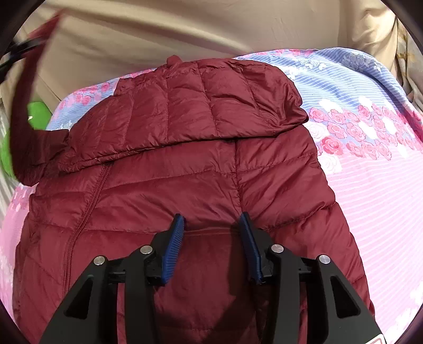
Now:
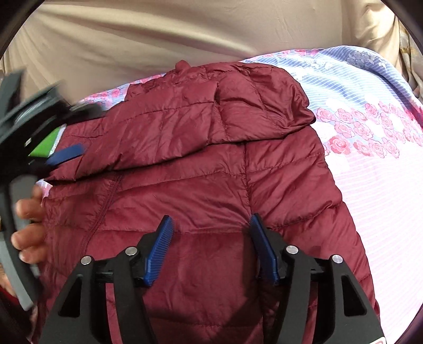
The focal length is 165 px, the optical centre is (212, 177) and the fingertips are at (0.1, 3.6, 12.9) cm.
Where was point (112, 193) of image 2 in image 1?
[98, 190]
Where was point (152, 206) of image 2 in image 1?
[140, 205]
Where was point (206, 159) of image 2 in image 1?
[196, 156]
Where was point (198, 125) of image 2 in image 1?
[188, 120]
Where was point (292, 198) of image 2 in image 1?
[284, 199]
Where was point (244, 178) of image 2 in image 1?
[234, 177]
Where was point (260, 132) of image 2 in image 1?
[251, 129]
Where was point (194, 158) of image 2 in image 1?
[183, 155]
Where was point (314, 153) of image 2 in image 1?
[307, 153]
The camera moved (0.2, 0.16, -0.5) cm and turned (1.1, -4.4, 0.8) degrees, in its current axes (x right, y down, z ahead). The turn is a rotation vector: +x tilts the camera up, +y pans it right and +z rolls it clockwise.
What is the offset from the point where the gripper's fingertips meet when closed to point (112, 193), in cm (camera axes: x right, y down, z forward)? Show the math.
Same point in image 1: (98, 190)
Lens distortion: too large to triangulate
Estimated depth ≈ 17.0 cm
Right of the camera ≈ -12.0 cm
Down from the camera ≈ 1.9 cm
From the fingertips = (right, down, depth) - fingertips = (-12.0, 1.9, 17.0) - (0.1, 3.6, 12.9) = (-12.1, -1.7, 4.1) cm
Between the fingers? no
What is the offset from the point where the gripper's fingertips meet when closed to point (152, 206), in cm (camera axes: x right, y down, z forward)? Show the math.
Same point in image 1: (140, 205)
Lens distortion: small
Without the rotation = (140, 205) rotated by (-1.1, 4.4, -0.8) degrees = (155, 208)
Disparity in x = 155 - 152 = 3 px, too small to triangulate
Estimated depth ≈ 13.9 cm
Right of the camera ≈ -5.4 cm
Down from the camera ≈ 2.6 cm
From the fingertips = (right, down, depth) - fingertips = (-5.4, 2.6, 13.9) - (0.1, 3.6, 12.9) = (-5.5, -1.0, 1.0) cm
Between the fingers? no
